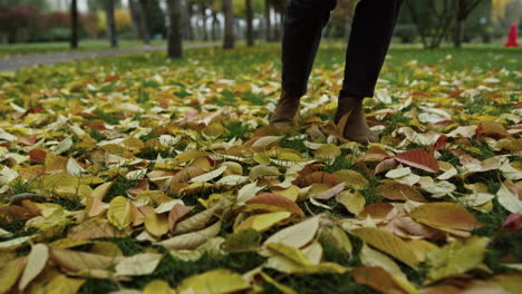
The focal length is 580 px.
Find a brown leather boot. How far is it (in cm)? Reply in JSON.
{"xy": [354, 120], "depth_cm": 154.7}
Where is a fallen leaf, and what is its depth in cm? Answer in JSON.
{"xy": [138, 264], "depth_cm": 93.5}
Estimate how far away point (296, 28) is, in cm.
159.5
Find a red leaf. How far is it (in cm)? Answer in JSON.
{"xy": [277, 203], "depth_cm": 106.5}
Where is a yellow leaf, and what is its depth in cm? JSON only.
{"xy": [298, 261], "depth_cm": 89.5}
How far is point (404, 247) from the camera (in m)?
0.936
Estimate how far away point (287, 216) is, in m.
1.018
